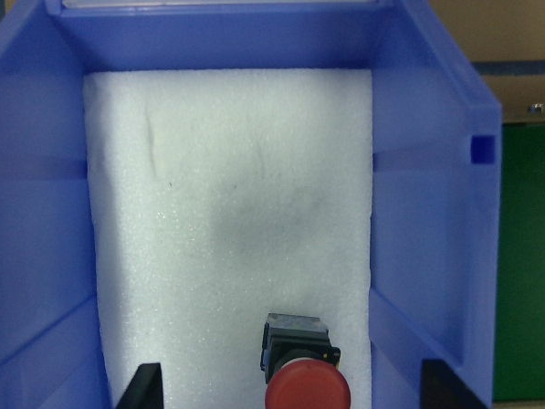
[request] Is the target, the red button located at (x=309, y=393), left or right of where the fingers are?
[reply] right
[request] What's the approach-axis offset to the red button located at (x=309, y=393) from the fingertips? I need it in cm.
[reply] 2.2 cm
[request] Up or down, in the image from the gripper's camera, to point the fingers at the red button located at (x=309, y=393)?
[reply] down
